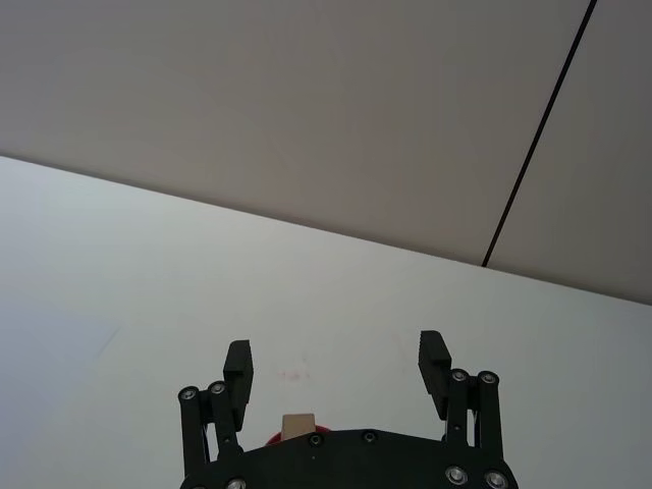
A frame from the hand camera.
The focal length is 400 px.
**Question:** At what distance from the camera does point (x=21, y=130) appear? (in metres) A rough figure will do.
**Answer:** ~0.48 m

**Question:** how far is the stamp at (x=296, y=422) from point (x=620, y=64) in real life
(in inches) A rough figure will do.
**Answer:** ~14 in

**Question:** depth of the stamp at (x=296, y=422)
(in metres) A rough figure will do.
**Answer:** ~0.23 m

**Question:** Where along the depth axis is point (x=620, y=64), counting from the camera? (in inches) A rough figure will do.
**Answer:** ~12 in

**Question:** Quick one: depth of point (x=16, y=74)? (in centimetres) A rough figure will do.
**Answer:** ~44 cm

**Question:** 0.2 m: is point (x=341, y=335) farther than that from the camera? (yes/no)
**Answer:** yes

